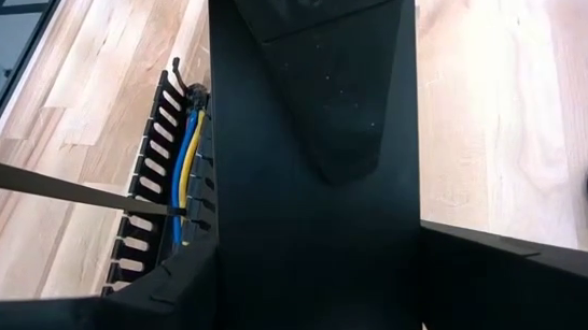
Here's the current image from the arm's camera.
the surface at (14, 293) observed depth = 26.7 cm
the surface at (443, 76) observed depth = 26.0 cm
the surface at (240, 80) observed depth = 8.3 cm
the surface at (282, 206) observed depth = 8.4 cm
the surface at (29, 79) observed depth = 37.0 cm
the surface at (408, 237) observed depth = 8.7 cm
